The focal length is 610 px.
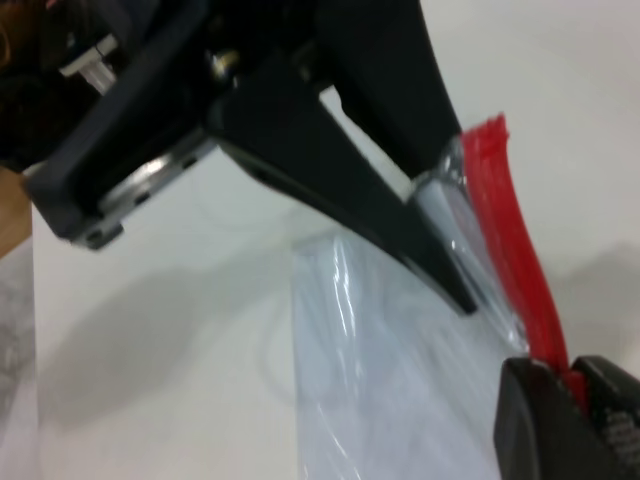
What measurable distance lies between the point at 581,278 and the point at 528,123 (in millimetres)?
102

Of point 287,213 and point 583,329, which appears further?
point 287,213

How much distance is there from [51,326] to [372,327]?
0.932 ft

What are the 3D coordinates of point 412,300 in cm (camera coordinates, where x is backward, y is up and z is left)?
(-33.0, -3.0, -5.3)

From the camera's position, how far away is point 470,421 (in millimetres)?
283

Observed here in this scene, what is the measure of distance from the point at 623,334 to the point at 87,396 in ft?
1.103

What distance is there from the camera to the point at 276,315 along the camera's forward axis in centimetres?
36.9

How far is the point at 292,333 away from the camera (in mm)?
357

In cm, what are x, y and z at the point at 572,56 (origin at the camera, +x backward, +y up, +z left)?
(-35.3, 10.9, -14.8)

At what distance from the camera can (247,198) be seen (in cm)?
43.3

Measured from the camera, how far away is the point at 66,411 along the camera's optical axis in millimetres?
427

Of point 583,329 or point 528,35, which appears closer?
point 583,329

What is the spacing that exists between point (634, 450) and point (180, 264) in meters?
0.374

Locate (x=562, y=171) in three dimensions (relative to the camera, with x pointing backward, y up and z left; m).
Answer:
(-0.320, 0.038, -0.129)

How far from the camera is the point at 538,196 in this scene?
31.9cm

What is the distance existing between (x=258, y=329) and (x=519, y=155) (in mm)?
182

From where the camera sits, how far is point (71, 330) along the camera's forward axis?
468mm

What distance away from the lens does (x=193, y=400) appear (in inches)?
14.59

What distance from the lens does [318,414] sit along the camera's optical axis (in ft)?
1.061

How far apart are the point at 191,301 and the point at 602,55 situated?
29.2 cm
